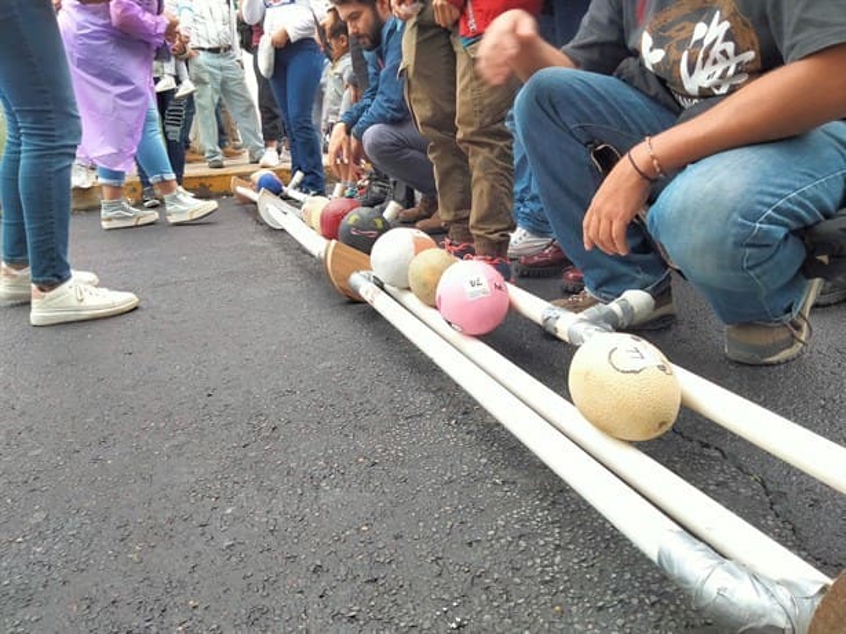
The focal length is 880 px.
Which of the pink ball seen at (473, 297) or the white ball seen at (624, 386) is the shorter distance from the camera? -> the white ball
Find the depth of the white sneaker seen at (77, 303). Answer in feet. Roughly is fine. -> 7 feet
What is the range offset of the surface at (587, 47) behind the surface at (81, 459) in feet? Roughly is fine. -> 1 foot
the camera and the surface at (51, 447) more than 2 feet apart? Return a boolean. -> true
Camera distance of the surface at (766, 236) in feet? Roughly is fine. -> 4 feet
